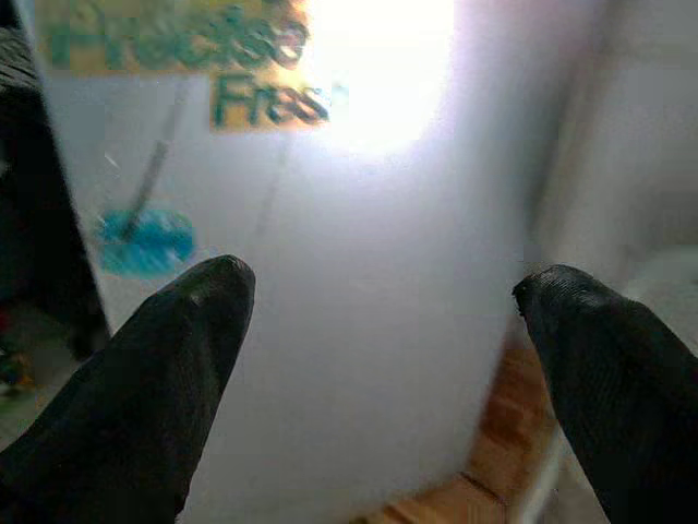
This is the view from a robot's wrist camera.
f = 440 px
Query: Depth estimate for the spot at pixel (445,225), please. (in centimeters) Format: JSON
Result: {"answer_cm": 41.3}
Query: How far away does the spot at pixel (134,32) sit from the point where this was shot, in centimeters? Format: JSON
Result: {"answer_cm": 25.4}
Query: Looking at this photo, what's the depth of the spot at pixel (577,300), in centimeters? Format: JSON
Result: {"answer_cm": 8.0}
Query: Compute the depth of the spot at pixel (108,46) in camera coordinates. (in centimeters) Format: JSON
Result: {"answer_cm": 25.4}
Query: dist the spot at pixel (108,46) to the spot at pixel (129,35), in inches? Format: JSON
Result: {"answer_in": 0.5}
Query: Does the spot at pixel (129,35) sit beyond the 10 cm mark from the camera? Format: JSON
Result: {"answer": true}
